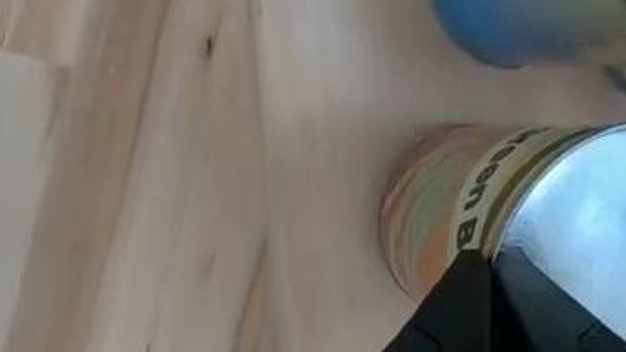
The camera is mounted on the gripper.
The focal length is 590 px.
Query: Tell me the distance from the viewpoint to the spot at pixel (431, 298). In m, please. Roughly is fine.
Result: 0.08m.
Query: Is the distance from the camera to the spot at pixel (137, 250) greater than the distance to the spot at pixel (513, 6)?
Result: Yep.
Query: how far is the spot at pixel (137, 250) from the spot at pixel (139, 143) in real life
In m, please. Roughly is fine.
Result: 0.06m.
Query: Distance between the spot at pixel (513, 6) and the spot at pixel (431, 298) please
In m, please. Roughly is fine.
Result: 0.10m.
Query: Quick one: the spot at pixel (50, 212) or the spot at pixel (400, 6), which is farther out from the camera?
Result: The spot at pixel (50, 212).
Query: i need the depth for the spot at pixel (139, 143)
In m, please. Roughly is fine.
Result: 0.32m.
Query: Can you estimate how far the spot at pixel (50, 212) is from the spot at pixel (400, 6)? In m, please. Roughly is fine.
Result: 0.21m.
